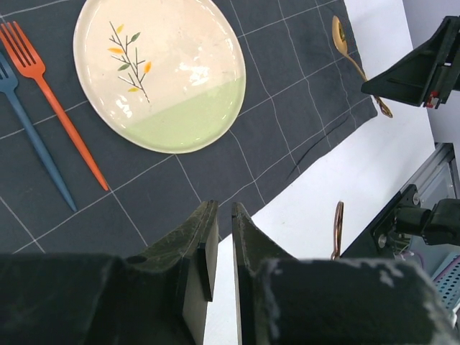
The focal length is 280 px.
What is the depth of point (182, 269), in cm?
6.7
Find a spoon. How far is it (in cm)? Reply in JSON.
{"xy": [352, 58], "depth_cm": 53.3}
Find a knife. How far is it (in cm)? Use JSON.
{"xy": [337, 230], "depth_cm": 53.2}
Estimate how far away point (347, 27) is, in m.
0.521
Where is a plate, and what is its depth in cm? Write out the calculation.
Position in the image: (162, 72)
Edge pixels: (77, 76), (246, 76)
Span in pixels = 246 - 77 = 169 px
Actual span ≈ 21.0 cm
Depth = focal length · actual span / span in pixels = 280 · 21.0 / 169 = 34.8 cm
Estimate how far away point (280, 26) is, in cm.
43.5
